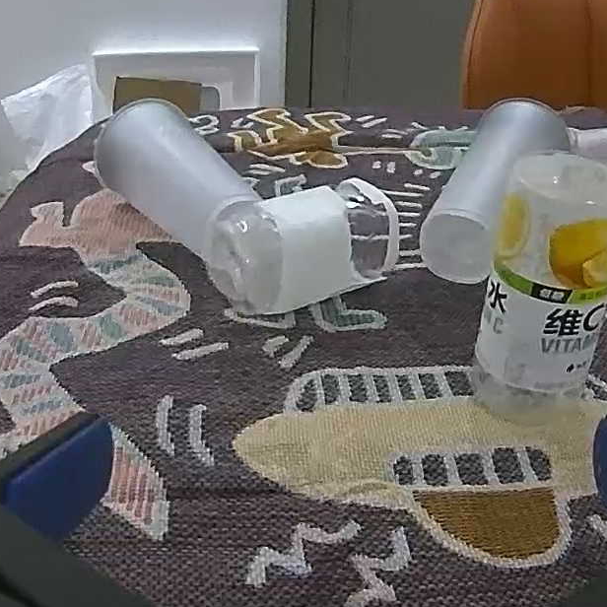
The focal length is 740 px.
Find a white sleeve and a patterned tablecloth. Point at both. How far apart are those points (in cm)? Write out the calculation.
White sleeve: pixel (301, 248), depth ≈ 41.0 cm
Patterned tablecloth: pixel (168, 373), depth ≈ 36.9 cm
Gap across the image ≈ 9.3 cm
Depth gap = 41.0 - 36.9 = 4.1 cm
Distance = √(gap across the image² + depth gap²) = √(9.3² + 4.1²) = 10.2 cm
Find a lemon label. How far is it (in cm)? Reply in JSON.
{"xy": [546, 292], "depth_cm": 31.5}
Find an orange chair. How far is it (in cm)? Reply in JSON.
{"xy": [597, 42], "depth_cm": 106.5}
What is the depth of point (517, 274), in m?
0.321
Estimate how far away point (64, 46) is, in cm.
179.2
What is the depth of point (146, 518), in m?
0.282
